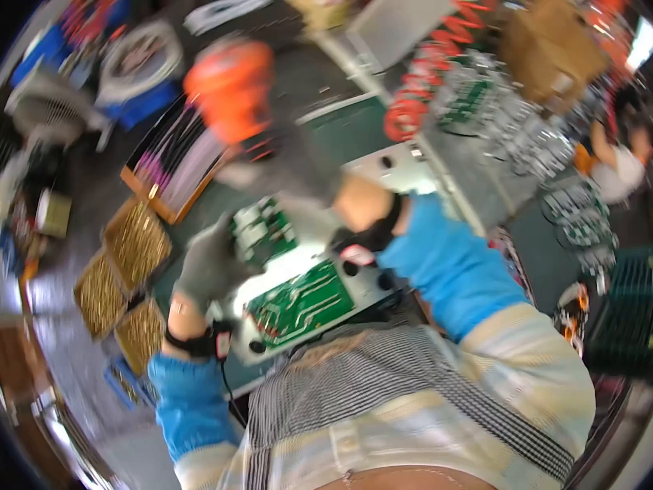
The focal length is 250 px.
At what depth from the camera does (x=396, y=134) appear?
54.2cm

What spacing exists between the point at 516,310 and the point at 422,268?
0.12m

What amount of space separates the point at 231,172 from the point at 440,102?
2.116ft

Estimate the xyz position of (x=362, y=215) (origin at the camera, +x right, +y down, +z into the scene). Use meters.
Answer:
(0.038, -0.031, 0.262)

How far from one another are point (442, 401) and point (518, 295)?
0.489 ft

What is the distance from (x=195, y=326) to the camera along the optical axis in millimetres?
305

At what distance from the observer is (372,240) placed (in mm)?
281

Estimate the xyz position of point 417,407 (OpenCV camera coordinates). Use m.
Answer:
(0.074, 0.137, 0.168)

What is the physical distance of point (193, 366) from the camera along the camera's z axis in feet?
0.92

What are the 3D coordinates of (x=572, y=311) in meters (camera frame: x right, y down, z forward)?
(1.021, 0.290, 0.630)

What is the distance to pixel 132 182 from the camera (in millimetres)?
510

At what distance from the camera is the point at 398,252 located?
265 mm

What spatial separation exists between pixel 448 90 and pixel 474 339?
24.52 inches

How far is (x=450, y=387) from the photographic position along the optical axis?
167 millimetres

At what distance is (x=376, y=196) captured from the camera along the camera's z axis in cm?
26.4

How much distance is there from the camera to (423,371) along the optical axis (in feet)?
0.65

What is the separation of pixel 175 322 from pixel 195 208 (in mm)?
331

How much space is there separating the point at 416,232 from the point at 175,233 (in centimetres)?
54.1
